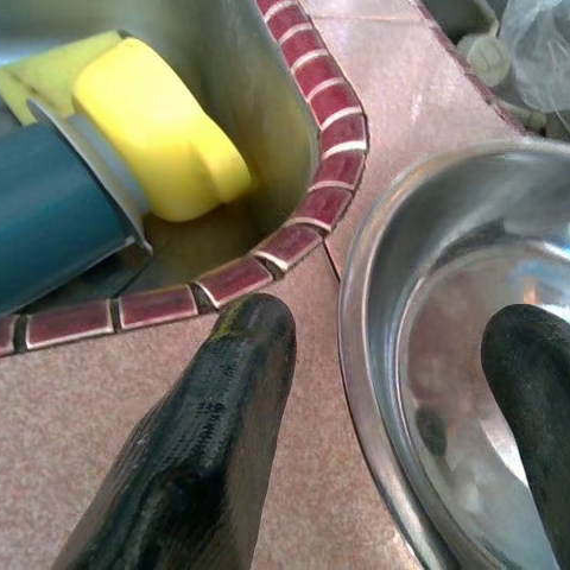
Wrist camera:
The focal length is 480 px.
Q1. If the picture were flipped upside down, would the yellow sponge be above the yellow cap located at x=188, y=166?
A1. No

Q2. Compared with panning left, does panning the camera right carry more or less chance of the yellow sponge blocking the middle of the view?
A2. Less

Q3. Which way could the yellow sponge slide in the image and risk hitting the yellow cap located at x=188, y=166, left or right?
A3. Right

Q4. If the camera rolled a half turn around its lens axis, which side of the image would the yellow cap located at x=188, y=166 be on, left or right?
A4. Right

